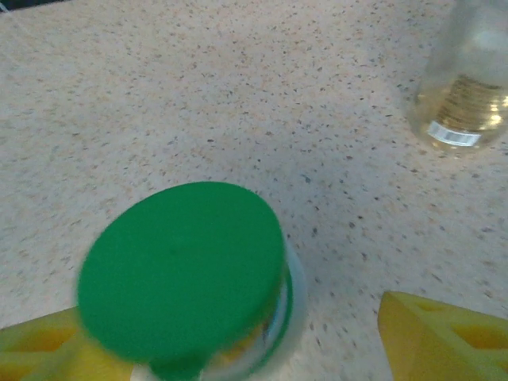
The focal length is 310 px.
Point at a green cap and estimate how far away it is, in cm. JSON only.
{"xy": [180, 277], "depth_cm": 6.0}
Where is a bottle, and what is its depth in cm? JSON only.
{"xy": [459, 106], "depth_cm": 14.3}
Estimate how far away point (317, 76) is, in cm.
21.4
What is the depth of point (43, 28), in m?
0.30
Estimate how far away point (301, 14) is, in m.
0.24
